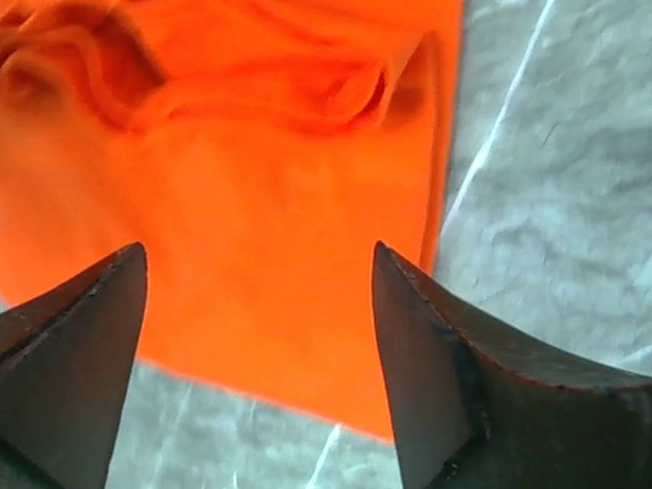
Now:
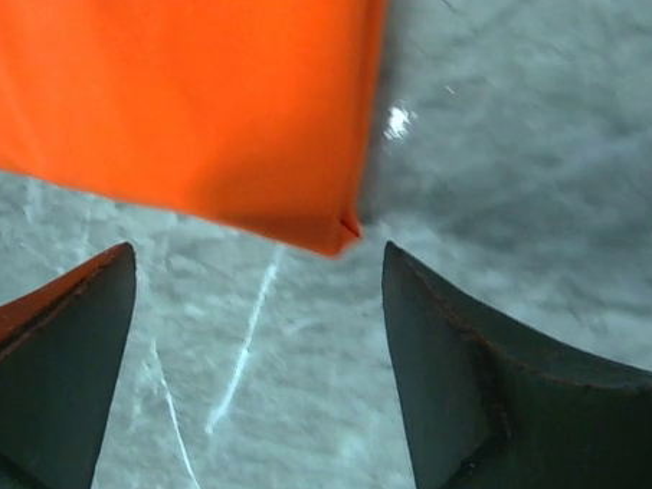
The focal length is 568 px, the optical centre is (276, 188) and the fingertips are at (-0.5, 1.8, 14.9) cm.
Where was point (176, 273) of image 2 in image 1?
[260, 425]
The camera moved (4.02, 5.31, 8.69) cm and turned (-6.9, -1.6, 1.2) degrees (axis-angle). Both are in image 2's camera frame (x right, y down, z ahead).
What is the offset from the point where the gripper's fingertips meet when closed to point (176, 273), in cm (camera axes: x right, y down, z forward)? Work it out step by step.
Match in image 1: (260, 425)
Lens distortion: small
Without the rotation = (260, 425) rotated by (6.9, 1.6, -1.2) degrees = (280, 348)
Shift in x = 280 - 176 = 104 px
Pixels from centre = 280 - 276 = 4 px
Depth = (focal length × move right - pixels from centre × move ahead) / shift = (568 × 4.02 - 4 × 8.69) / 104 = (2283.36 - 34.76) / 104 = 2248.6 / 104 = 21.6 cm
Right of the camera = (x - centre x) × depth / focal length = (176 - 276) × 21.6 / 568 = -3.8 cm
Down from the camera = (y - centre y) × depth / focal length = (273 - 188) × 21.6 / 568 = 3.2 cm
Offset = (right, down, depth) - fingertips = (-3.8, 3.2, 21.6) - (-0.5, 1.8, 14.9) = (-3.3, 1.4, 6.7) cm
Between the fingers? no
